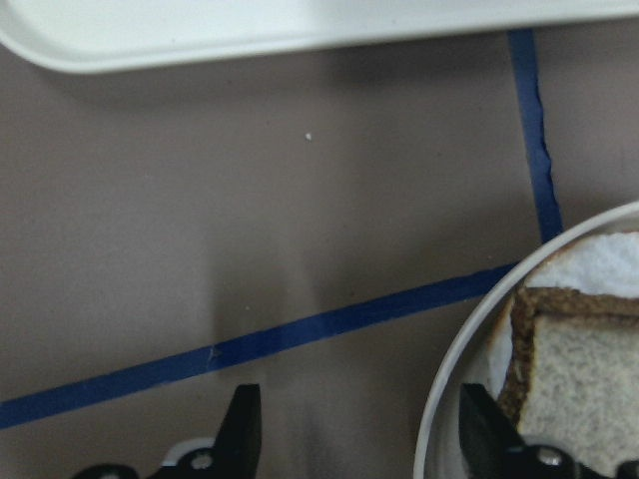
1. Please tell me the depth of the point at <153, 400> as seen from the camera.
Close to 6.8 in.
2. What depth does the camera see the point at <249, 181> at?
Maybe 6.6 in.
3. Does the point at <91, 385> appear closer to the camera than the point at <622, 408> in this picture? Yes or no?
no
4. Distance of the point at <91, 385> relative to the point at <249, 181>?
About 3.7 in, straight-line.
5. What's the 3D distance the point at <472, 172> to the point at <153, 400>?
~5.9 in
